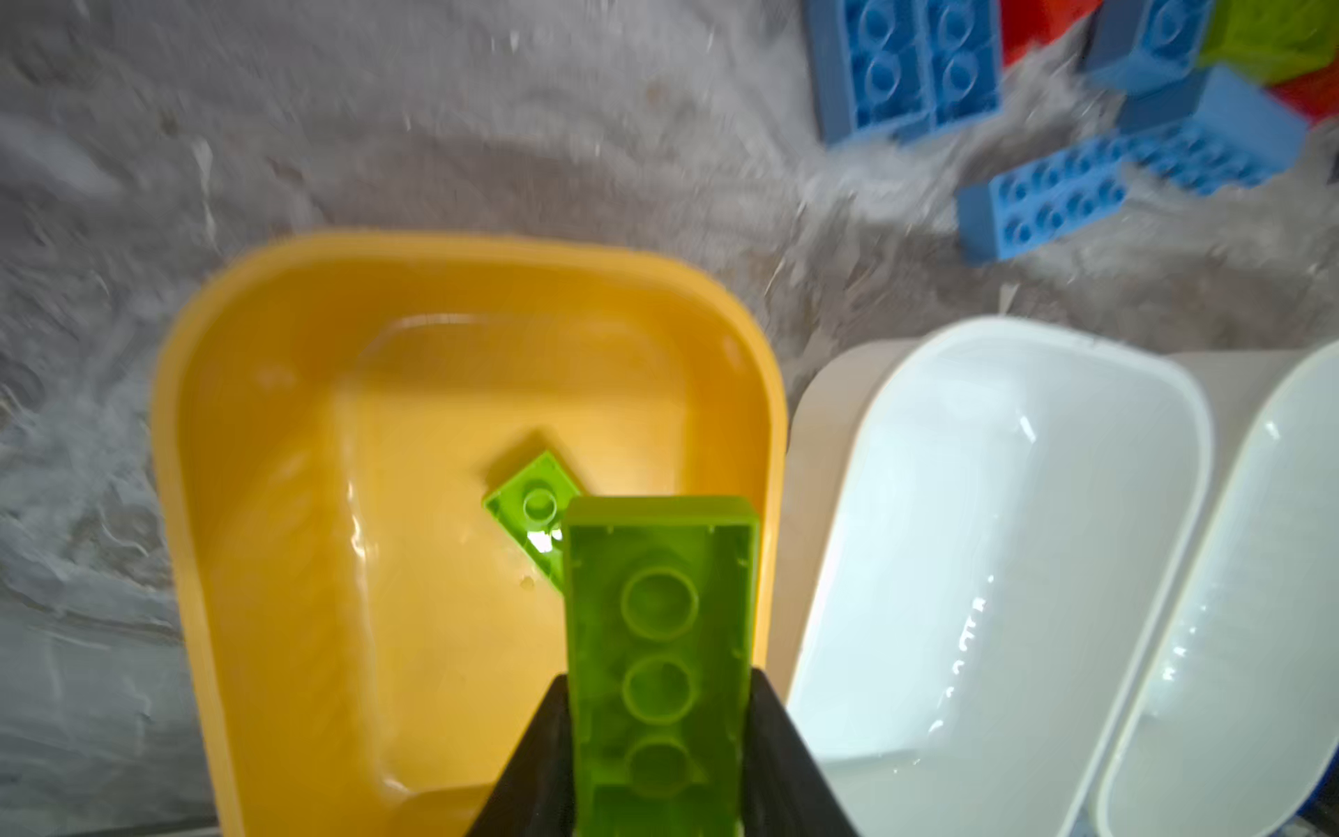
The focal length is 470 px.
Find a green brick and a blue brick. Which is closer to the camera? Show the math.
Green brick: at (662, 556), depth ~ 7.5 cm
Blue brick: at (1067, 190), depth ~ 19.8 cm
Comparison: 7.5 < 19.8
Closer: green brick
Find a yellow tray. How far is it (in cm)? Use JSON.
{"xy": [374, 370], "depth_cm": 17.3}
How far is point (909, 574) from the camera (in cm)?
24.3
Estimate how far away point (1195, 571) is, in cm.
19.2
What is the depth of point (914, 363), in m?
0.15
